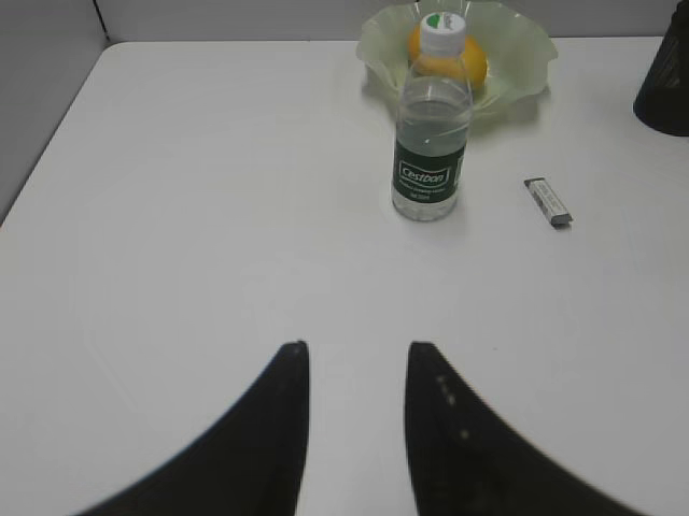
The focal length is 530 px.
the eraser distance from lens: 0.479 metres
Vertical direction from the gripper axis to the bottle in wrist view: Up
L/R offset from the gripper to the bottle: Right by 0.062 metres
required lateral move for the eraser: Right
